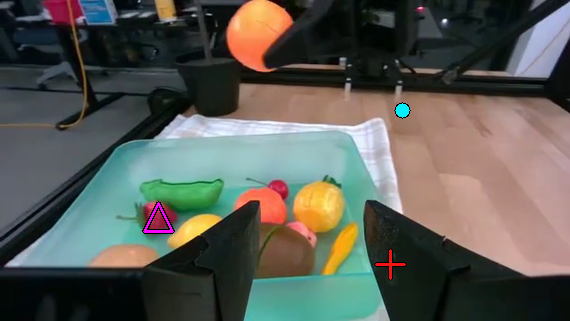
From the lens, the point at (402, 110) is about 54 cm away.
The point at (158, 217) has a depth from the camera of 28 cm.
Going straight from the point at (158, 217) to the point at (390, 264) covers 25 cm.
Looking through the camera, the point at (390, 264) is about 8 cm away.
